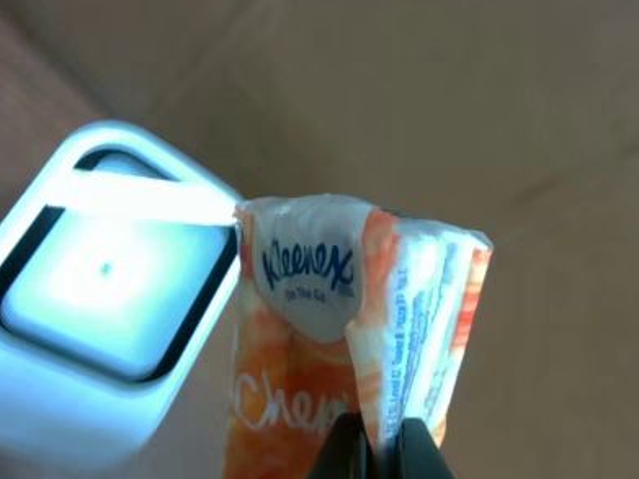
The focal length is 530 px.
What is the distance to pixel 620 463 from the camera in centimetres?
31.6

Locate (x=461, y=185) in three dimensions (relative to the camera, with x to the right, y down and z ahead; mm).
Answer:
(69, -26, 250)

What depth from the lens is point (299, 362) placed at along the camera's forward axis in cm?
10.5

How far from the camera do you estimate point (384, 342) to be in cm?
8.7

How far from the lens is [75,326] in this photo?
8.24 inches

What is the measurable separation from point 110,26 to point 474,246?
0.864ft

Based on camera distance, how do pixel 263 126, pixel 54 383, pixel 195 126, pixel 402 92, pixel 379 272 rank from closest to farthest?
pixel 379 272, pixel 54 383, pixel 402 92, pixel 263 126, pixel 195 126

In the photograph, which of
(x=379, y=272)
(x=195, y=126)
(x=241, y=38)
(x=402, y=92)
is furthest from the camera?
(x=195, y=126)

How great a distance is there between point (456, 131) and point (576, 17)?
0.223 ft

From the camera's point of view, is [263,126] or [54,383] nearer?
[54,383]

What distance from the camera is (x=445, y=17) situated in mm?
207

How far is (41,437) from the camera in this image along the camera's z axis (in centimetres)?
22.1

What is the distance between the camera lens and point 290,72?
0.849 feet

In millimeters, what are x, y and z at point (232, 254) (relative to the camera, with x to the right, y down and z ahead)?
(-37, 7, 240)

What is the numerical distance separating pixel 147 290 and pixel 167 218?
0.030 meters

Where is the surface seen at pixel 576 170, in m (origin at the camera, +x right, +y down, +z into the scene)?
(0.111, -0.030, 0.217)

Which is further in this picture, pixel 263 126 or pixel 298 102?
pixel 263 126

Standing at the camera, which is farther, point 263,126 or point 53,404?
point 263,126

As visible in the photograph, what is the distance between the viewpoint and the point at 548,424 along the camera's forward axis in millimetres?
325

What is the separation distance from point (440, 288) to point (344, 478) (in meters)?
0.038

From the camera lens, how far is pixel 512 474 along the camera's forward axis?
37.7 centimetres

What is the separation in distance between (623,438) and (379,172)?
22.3cm
